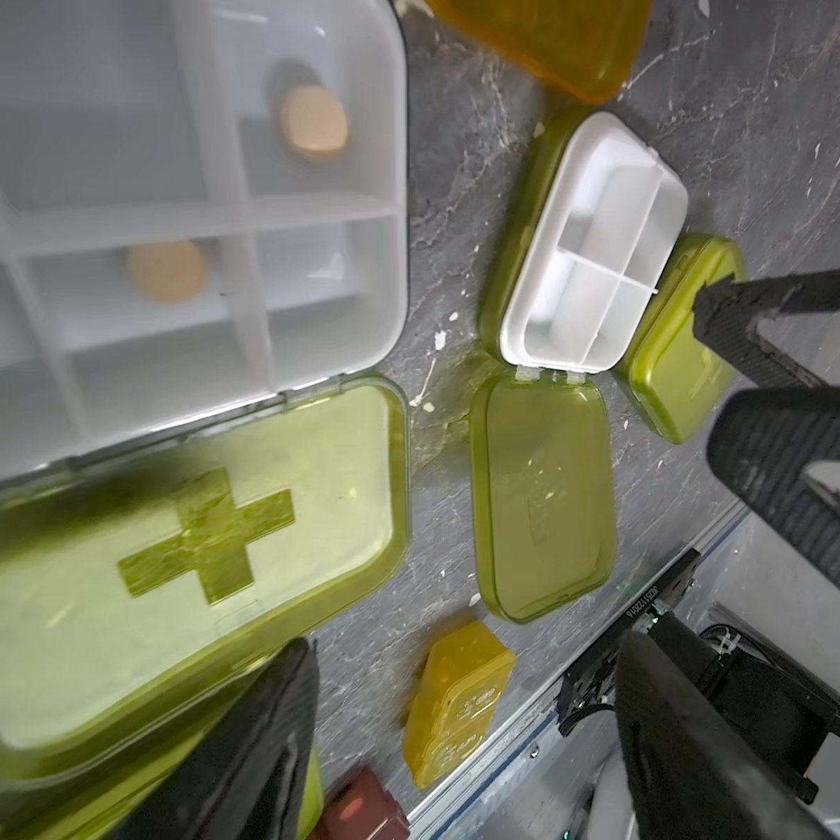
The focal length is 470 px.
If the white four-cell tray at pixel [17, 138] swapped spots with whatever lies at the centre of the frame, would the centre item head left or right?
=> Left.
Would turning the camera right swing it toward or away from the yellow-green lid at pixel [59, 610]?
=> Away from.
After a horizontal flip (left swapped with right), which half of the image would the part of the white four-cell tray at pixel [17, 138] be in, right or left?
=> Right.
